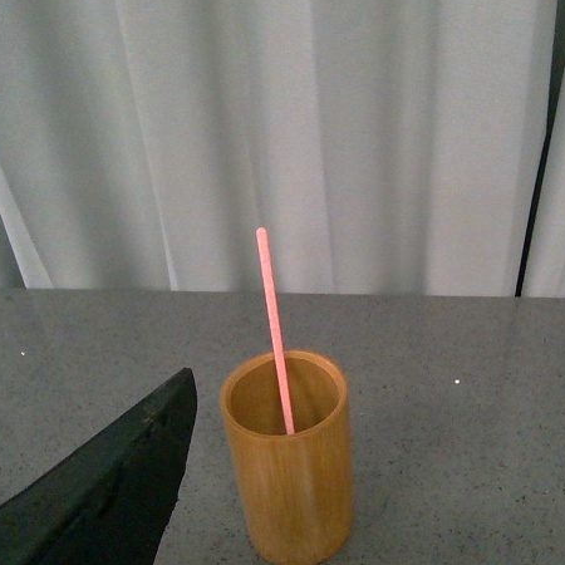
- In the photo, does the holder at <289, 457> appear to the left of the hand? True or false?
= true
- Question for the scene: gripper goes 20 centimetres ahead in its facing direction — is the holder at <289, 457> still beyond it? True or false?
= false
